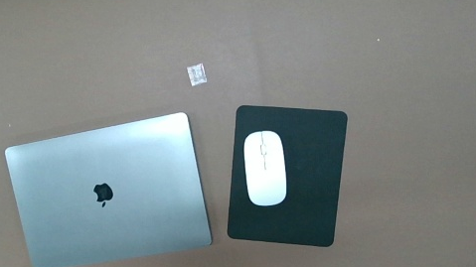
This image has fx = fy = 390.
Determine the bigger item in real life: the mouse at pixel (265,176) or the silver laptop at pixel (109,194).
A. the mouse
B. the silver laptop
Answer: B
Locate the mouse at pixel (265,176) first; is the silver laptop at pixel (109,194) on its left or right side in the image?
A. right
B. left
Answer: B
